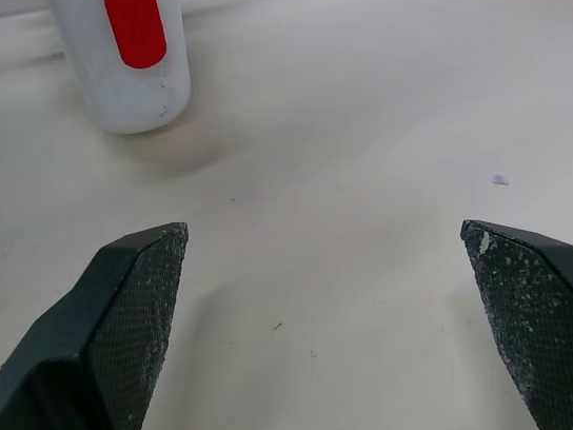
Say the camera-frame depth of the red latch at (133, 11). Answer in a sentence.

The camera sees the red latch at (133, 11) at a depth of 15.1 centimeters.

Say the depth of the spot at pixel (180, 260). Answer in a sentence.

The camera sees the spot at pixel (180, 260) at a depth of 9.8 centimeters.

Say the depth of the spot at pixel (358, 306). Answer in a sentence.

The camera sees the spot at pixel (358, 306) at a depth of 12.2 centimeters.

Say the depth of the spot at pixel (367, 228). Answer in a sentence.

The camera sees the spot at pixel (367, 228) at a depth of 14.0 centimeters.

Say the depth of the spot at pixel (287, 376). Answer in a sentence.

The camera sees the spot at pixel (287, 376) at a depth of 11.0 centimeters.

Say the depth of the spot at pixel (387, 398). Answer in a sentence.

The camera sees the spot at pixel (387, 398) at a depth of 10.6 centimeters.

